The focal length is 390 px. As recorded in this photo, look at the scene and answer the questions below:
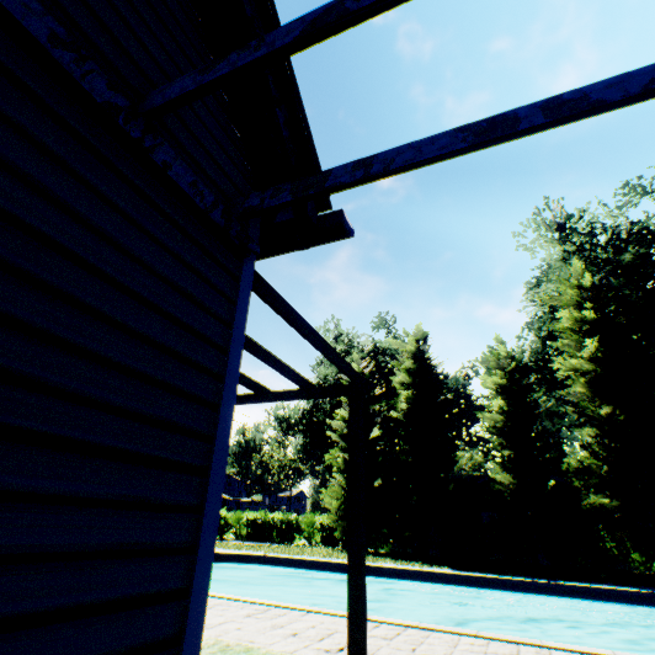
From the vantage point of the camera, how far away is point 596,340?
882 inches

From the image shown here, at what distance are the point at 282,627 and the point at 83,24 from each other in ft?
23.1

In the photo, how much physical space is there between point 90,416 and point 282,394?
4.41 meters

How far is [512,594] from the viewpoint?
14.1m

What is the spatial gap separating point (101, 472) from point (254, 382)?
451cm

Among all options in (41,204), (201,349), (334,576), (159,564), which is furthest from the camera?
(334,576)

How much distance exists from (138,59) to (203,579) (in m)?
2.62

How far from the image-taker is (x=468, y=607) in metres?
14.4

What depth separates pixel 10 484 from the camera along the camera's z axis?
120 centimetres

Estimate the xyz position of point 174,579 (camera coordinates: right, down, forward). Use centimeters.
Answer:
(-68, 110, 175)

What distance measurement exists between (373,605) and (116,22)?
18.3m

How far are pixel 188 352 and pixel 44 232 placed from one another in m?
0.86

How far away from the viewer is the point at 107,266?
5.31ft

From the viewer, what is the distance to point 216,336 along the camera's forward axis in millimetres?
2247

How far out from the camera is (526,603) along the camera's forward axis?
13.9 meters

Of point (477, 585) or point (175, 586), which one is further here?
point (477, 585)

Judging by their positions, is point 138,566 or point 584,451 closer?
point 138,566

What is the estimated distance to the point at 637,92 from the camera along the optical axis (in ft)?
5.72

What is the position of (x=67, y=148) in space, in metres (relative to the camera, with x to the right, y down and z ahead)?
(-1.06, -0.73, 1.50)

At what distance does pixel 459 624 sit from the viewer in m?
14.3

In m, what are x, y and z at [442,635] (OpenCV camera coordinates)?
(1.62, 4.40, 5.98)

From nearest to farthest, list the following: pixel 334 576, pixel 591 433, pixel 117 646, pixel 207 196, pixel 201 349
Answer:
1. pixel 117 646
2. pixel 201 349
3. pixel 207 196
4. pixel 334 576
5. pixel 591 433

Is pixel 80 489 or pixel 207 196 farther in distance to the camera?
pixel 207 196
